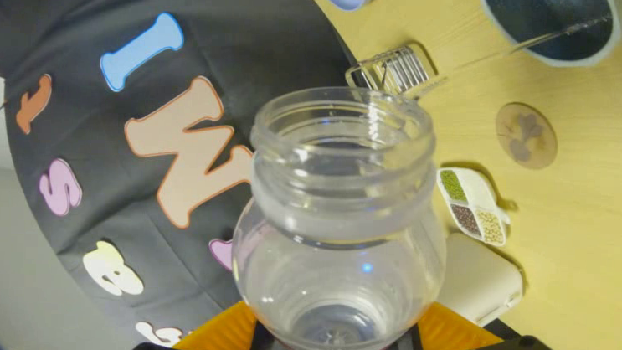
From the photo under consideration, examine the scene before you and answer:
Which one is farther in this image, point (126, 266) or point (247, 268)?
point (126, 266)

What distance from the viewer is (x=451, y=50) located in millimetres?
263

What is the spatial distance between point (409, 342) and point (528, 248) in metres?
0.350

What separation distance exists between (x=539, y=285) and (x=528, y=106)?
33.0cm

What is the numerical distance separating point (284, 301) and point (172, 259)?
0.811 metres

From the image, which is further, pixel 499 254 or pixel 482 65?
pixel 499 254

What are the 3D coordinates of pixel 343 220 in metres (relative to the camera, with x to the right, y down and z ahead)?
(0.008, 0.013, 0.066)

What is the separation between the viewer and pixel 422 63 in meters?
0.312

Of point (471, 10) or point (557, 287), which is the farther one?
point (557, 287)

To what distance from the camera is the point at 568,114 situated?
15.5cm

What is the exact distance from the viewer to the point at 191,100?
668mm

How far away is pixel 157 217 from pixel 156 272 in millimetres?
224

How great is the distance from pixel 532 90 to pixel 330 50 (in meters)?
0.575

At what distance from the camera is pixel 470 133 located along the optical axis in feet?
1.054

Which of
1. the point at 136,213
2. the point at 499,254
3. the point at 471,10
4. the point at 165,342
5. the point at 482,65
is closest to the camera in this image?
the point at 471,10

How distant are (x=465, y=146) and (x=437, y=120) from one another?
2.62 inches

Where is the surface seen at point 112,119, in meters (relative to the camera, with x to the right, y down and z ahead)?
(-0.610, -0.197, 0.660)

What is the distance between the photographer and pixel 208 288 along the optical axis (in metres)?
0.753

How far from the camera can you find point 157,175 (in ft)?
2.261

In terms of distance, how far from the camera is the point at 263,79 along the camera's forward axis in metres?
0.670

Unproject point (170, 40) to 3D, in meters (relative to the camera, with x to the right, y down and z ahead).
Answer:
(-0.423, -0.449, 0.635)

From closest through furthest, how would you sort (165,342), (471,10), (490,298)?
(471,10) < (490,298) < (165,342)

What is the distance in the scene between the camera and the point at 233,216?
2.357ft
